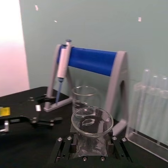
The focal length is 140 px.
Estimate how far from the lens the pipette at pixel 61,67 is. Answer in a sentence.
The pipette at pixel 61,67 appears at a camera distance of 19.3 inches.
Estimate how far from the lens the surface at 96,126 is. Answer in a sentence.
The surface at 96,126 appears at a camera distance of 6.5 inches.
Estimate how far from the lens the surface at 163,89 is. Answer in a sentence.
The surface at 163,89 appears at a camera distance of 13.5 inches.
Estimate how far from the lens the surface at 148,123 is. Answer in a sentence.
The surface at 148,123 appears at a camera distance of 17.5 inches.
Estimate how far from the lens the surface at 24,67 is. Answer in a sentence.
The surface at 24,67 appears at a camera distance of 40.3 inches.
